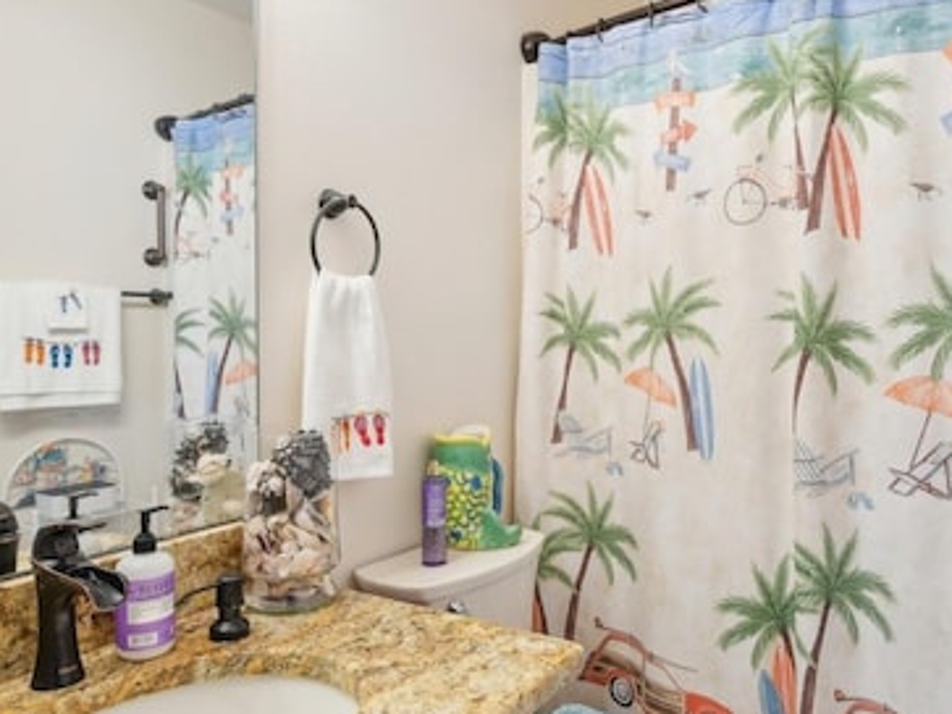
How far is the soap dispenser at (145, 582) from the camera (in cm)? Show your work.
Endpoints: (145, 509), (145, 660)
Physical size ≈ 20.4 cm
Size in pixels = 660 - 509 = 151 px
Focal length ≈ 690 px
Distance = focal length * physical size / size in pixels = 690 * 20.4 / 151 = 93.2 cm
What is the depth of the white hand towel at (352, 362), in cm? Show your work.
Endpoints: (343, 274), (348, 481)
Physical size ≈ 38.3 cm
Size in pixels = sqrt((348 - 343)^2 + (481 - 274)^2) = 207 px
Distance = focal length * physical size / size in pixels = 690 * 38.3 / 207 = 127.7 cm
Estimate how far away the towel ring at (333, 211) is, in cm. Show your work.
Endpoints: (321, 191), (321, 272)
Physical size ≈ 15.2 cm
Size in pixels = 272 - 191 = 81 px
Distance = focal length * physical size / size in pixels = 690 * 15.2 / 81 = 129.5 cm
